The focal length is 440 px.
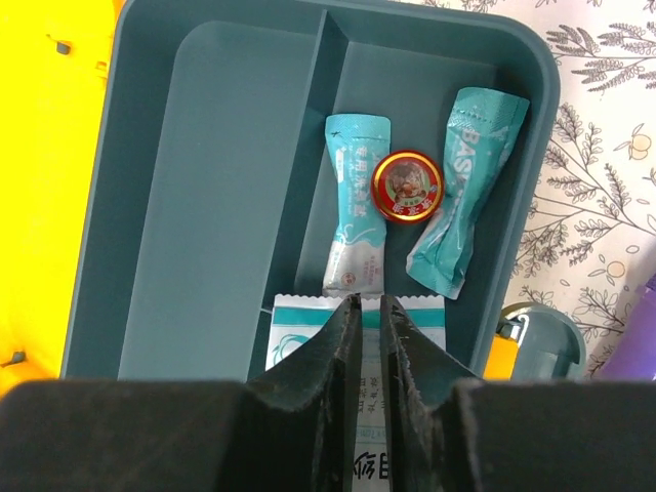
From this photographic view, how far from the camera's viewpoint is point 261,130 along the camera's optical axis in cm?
17.9

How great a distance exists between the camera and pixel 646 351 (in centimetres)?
19.5

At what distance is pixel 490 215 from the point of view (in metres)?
0.15

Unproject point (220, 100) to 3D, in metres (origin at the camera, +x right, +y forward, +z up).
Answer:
(-0.043, 0.184, 0.058)

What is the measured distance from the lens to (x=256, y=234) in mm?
182

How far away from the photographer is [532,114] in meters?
0.13

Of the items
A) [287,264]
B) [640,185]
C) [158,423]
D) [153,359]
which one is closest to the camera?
[158,423]

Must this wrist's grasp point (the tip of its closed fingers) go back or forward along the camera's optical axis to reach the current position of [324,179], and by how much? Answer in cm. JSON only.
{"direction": "forward", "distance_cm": 2.4}

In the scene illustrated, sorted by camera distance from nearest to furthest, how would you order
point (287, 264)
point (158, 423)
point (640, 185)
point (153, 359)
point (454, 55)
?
point (158, 423) < point (454, 55) < point (287, 264) < point (153, 359) < point (640, 185)

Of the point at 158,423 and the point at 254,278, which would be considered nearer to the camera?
the point at 158,423

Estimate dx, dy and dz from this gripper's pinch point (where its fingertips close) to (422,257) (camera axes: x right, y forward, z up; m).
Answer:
(0.019, 0.008, 0.016)

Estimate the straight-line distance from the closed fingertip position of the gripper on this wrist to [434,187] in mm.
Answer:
46

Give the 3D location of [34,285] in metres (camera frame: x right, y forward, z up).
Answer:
(-0.157, 0.254, -0.021)

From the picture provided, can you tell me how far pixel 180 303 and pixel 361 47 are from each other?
0.13 metres

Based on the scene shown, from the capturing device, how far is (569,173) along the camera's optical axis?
0.23 m

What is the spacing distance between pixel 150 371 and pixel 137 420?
7.30 inches

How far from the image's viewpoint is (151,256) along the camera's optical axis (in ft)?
0.65

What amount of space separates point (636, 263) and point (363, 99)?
0.18m

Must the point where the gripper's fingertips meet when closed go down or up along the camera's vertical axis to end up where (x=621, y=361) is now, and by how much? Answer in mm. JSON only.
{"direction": "down", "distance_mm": 38}

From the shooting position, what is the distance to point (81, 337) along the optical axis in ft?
0.62

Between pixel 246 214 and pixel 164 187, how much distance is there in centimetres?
4.0

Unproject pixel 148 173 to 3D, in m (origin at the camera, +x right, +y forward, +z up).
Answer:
(-0.075, 0.194, 0.030)

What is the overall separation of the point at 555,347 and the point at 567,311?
10.9 centimetres

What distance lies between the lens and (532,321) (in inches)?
5.88

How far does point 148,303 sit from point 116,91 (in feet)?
0.28

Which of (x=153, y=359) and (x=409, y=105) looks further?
(x=153, y=359)
